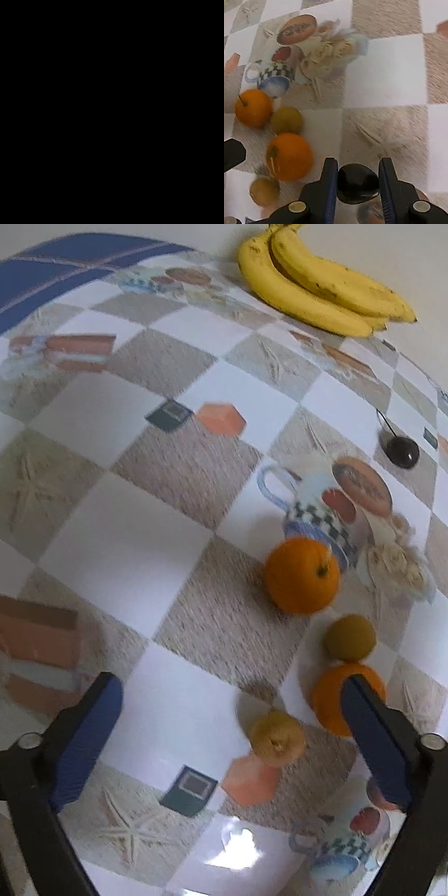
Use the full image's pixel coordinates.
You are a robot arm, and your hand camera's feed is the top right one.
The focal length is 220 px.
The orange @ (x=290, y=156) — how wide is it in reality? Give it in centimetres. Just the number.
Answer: 3.5
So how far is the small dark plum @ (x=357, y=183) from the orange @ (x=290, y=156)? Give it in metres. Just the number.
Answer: 0.061
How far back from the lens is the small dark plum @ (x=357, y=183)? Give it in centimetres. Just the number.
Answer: 11.5
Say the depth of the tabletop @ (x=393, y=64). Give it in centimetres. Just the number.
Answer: 17.4
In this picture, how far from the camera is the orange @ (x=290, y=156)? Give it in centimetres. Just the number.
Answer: 15.3
